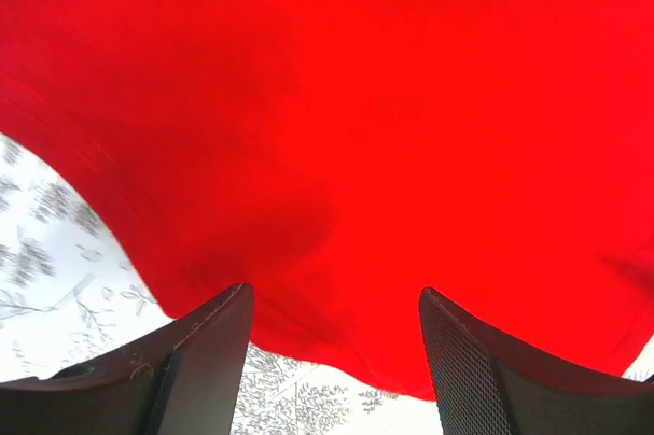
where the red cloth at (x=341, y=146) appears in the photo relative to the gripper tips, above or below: Above.
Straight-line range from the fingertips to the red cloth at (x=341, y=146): 0.08m.
